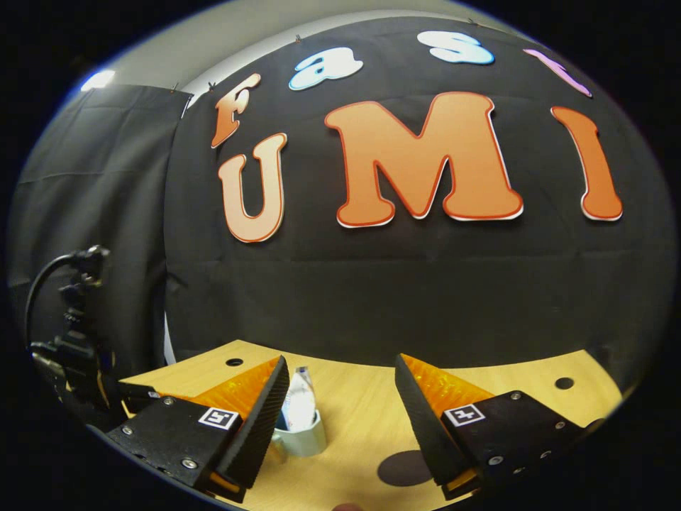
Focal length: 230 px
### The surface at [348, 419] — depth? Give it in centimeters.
~29.4 cm

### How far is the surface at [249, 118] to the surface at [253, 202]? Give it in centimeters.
~33.1 cm

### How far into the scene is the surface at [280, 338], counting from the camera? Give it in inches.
~22.9 in

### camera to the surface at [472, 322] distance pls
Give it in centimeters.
~36.4 cm

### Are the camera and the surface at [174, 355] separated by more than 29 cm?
Yes

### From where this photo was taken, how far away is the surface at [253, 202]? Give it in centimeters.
~55.9 cm

